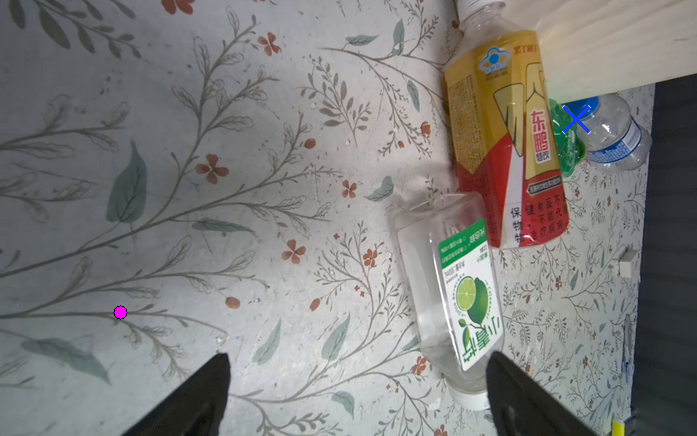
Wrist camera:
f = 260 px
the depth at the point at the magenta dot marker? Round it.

Roughly 12 centimetres from the viewpoint.

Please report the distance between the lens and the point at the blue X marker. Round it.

That's 30 centimetres.

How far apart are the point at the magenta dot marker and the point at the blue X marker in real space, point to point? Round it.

The distance is about 44 centimetres.

